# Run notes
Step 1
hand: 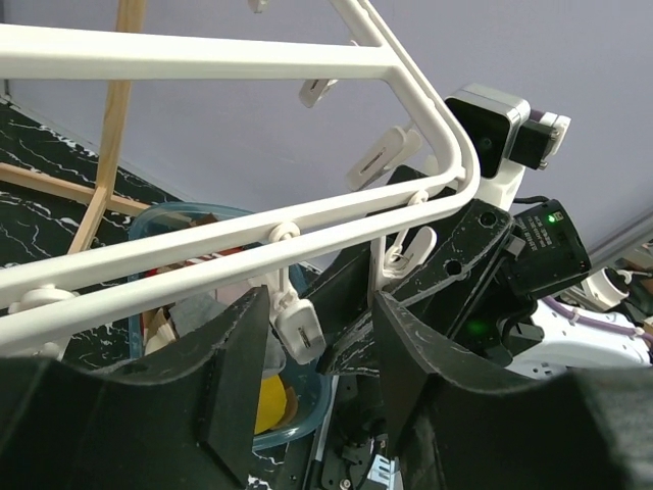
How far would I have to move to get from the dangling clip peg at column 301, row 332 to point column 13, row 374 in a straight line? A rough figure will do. Approx. 13 cm
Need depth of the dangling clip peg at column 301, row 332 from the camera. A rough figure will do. Approx. 16 cm
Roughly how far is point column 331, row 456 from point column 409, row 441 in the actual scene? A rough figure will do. Approx. 52 cm
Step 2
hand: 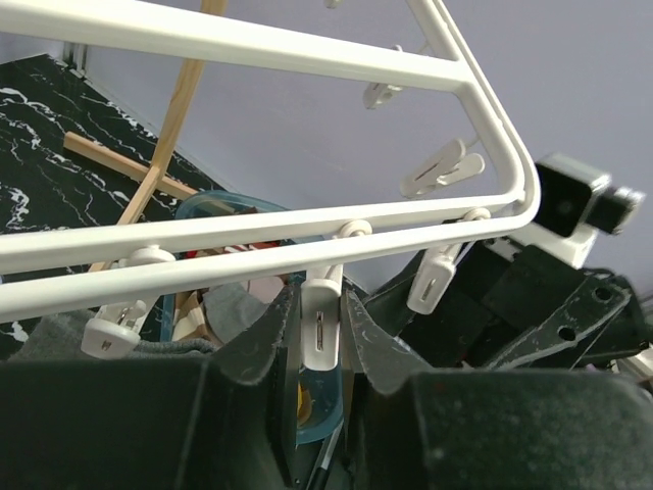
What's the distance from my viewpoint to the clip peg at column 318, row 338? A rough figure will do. Approx. 14 cm
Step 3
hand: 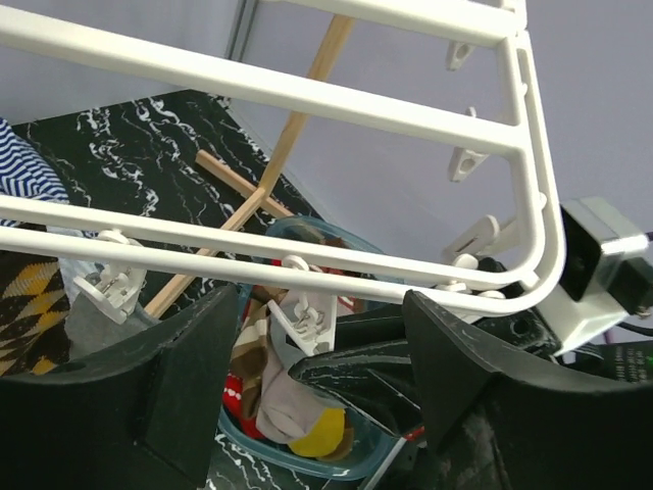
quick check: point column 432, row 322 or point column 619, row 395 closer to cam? Point column 619, row 395
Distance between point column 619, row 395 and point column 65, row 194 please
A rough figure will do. Approx. 64 cm
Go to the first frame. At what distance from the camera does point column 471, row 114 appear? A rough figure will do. Approx. 23 cm
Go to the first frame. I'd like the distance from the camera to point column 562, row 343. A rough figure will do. Approx. 37 cm
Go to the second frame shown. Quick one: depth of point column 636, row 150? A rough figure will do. Approx. 55 cm
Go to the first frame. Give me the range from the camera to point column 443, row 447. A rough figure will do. Approx. 7 cm
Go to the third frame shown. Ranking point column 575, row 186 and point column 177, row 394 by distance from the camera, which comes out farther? Point column 575, row 186
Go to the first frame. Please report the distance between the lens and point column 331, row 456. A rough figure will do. Approx. 55 cm
